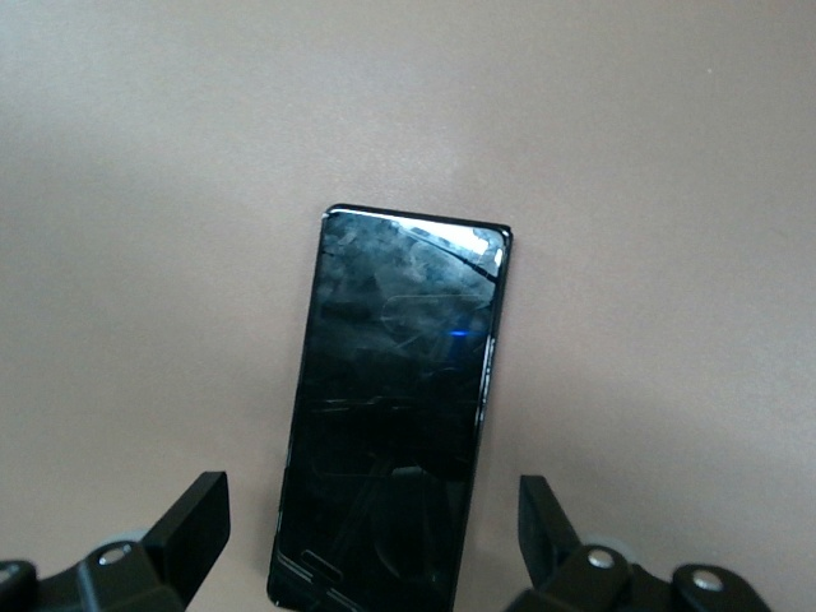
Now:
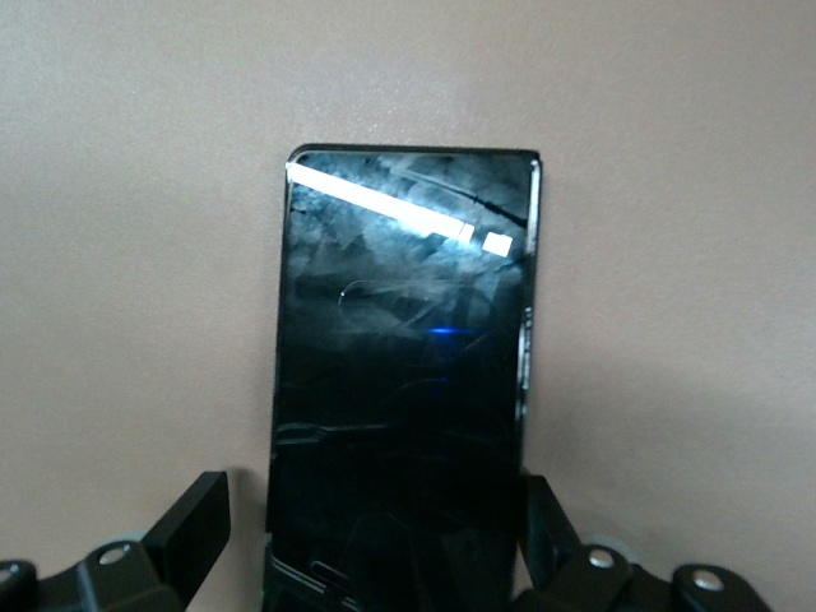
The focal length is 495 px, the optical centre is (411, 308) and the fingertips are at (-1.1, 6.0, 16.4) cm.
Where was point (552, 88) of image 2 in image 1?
[528, 177]
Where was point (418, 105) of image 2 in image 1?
[426, 179]
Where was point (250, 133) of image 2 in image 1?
[296, 187]
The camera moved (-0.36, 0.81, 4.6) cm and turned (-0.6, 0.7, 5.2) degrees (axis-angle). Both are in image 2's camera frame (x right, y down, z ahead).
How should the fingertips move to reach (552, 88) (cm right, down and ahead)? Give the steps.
In image 1: (528, 177)
Lens distortion: small
Without the rotation = (528, 177) rotated by (0.6, -0.7, -5.2) degrees = (509, 162)
Parallax in y = 162 - 88 = 74 px
Pixels from centre = 162 - 308 = -146 px
Depth = (focal length × move down - pixels from centre × move ahead) / parallax = (495 × 0.81 - (-146) × 4.6) / 74 = (400.95 - (-671.6)) / 74 = 1072.55 / 74 = 14.5 cm
Right of the camera = (x - centre x) × depth / focal length = (552 - 411) × 14.5 / 495 = 4.1 cm
Down from the camera = (y - centre y) × depth / focal length = (88 - 308) × 14.5 / 495 = -6.4 cm
Offset = (right, down, depth) - fingertips = (4.1, -6.4, 14.5) - (-1.1, 6.0, 16.4) = (5.2, -12.4, -1.9) cm
If I closed now, would that point be between the fingertips? no
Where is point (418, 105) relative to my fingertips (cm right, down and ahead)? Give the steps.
In image 1: (426, 179)
Lens distortion: small
Without the rotation = (426, 179) rotated by (0.6, -0.7, -5.2) degrees = (408, 173)
Parallax in y = 173 - 105 = 68 px
Pixels from centre = 173 - 308 = -135 px
Depth = (focal length × move down - pixels from centre × move ahead) / parallax = (495 × 0.81 - (-135) × 4.6) / 68 = (400.95 - (-621)) / 68 = 1021.95 / 68 = 15.0 cm
Right of the camera = (x - centre x) × depth / focal length = (418 - 411) × 15.0 / 495 = 0.2 cm
Down from the camera = (y - centre y) × depth / focal length = (105 - 308) × 15.0 / 495 = -6.2 cm
Offset = (right, down, depth) - fingertips = (0.2, -6.2, 15.0) - (-1.1, 6.0, 16.4) = (1.3, -12.2, -1.4) cm
If I closed now, would that point be between the fingertips? no
